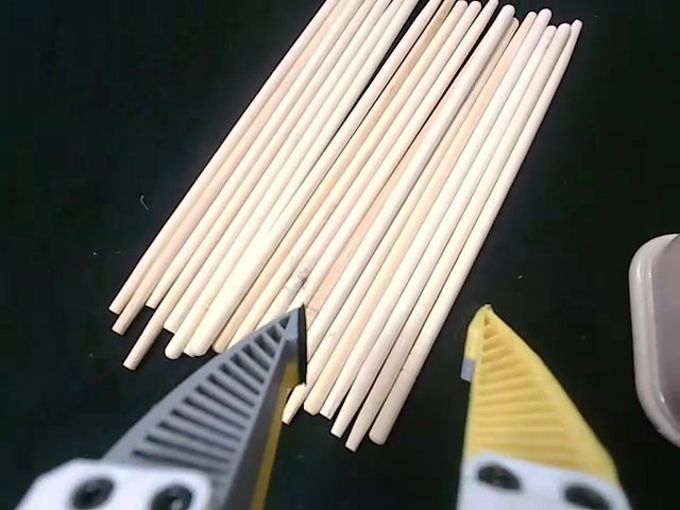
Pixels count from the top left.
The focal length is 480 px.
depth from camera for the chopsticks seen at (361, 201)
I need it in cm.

~18.1 centimetres

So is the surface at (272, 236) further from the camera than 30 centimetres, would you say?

No

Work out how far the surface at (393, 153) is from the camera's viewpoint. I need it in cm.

~18.7 centimetres

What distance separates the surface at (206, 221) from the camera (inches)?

~7.1 inches

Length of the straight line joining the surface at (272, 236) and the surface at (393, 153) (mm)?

~57 millimetres

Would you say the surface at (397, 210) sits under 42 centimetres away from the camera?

Yes

